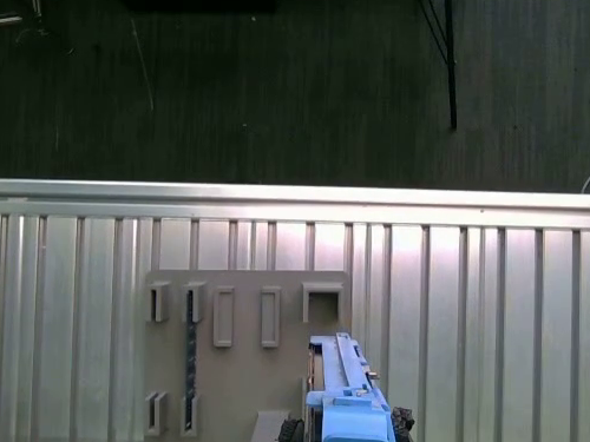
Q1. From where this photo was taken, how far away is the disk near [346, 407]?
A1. about 13.3 centimeters

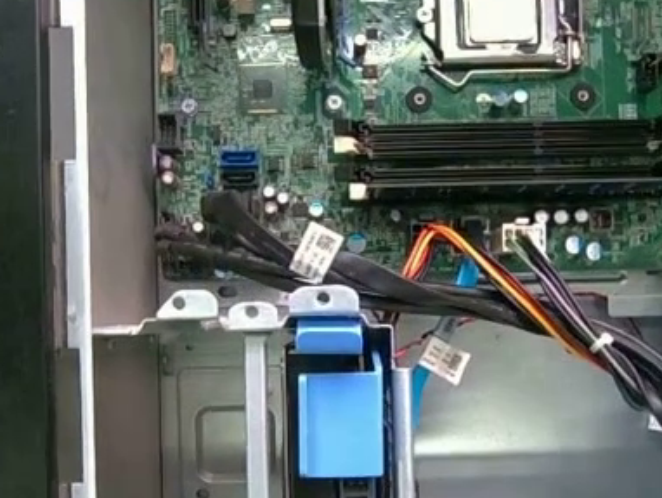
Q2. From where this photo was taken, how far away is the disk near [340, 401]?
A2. about 16.8 centimeters

